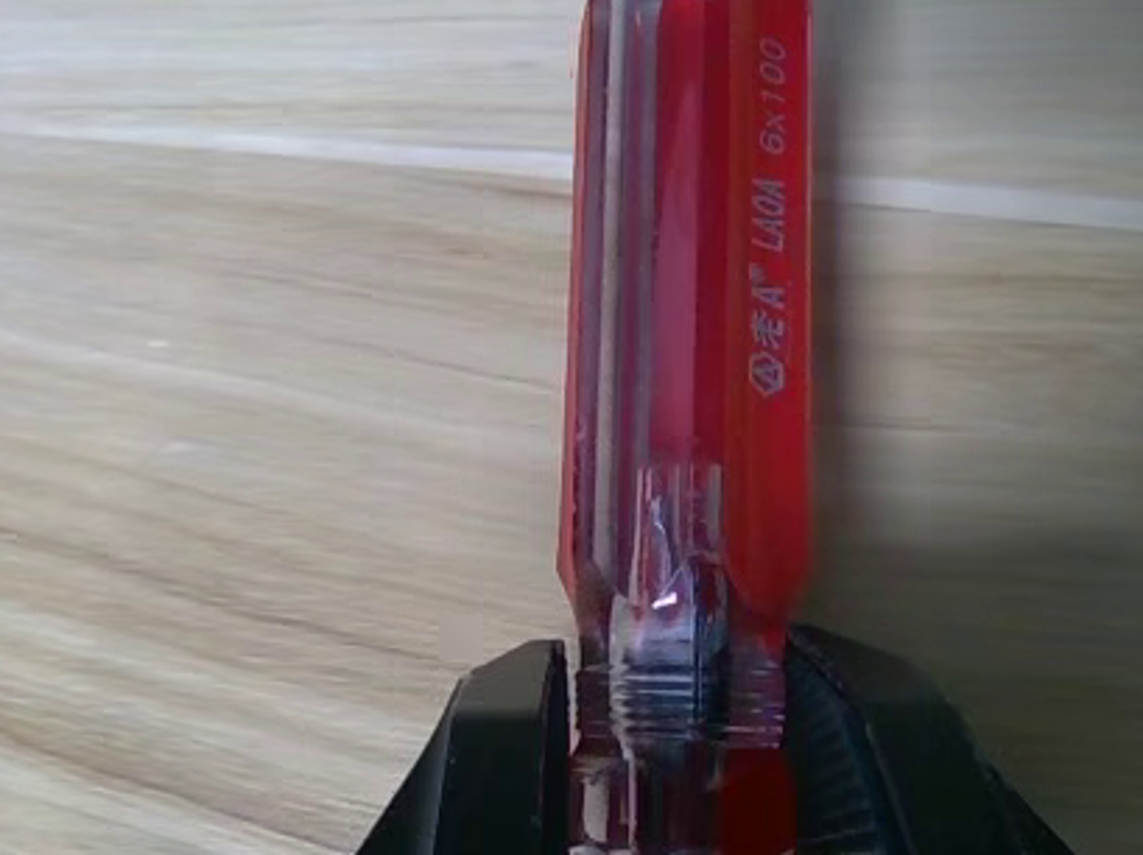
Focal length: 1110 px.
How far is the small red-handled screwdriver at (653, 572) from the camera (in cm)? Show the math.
Actual size: about 2.3 cm
Edges: (560, 572), (806, 572)
Size in the image = 806 - 560 = 246 px
Distance from the camera = focal length * actual size / size in the image = 1110 * 2.3 / 246 = 10.4 cm
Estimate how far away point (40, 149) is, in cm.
15.7
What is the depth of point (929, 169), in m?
0.117
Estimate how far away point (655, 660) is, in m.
0.096
